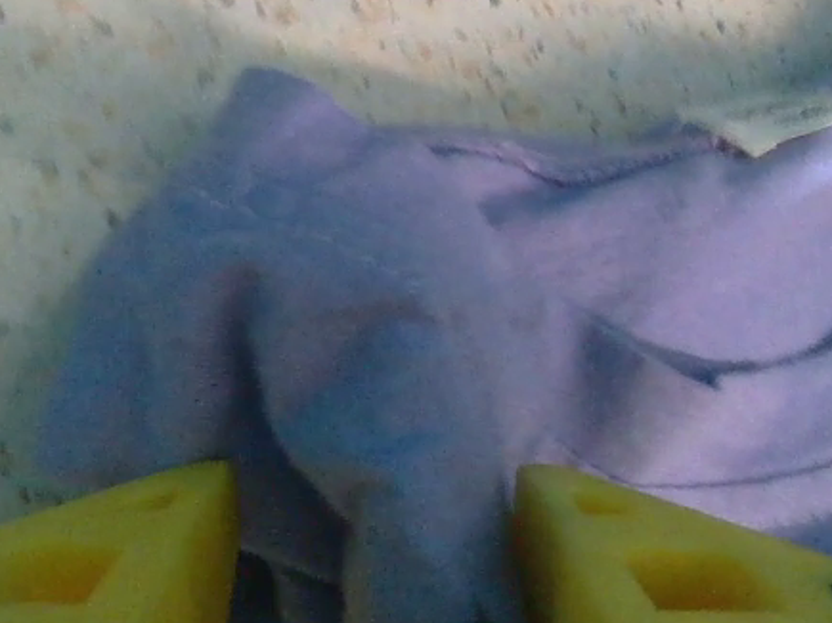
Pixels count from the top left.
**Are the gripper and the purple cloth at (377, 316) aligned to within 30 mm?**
Yes

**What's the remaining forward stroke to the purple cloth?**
About 13 mm

